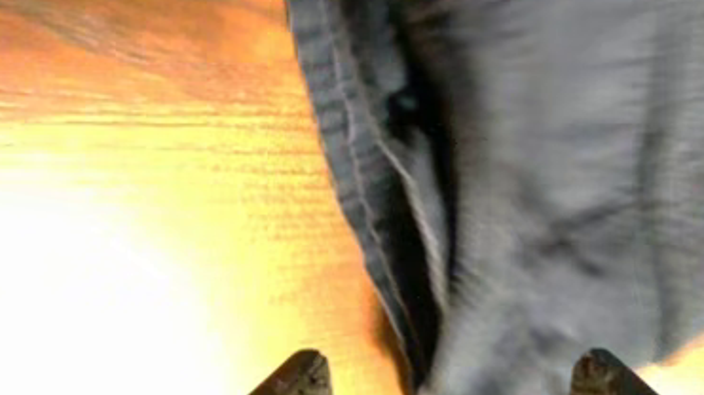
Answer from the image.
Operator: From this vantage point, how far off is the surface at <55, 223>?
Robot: 14.8cm
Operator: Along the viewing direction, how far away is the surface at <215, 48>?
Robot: 15.1cm
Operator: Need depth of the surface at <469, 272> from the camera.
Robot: 19.2cm
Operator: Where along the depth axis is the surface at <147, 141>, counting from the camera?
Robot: 15.1cm
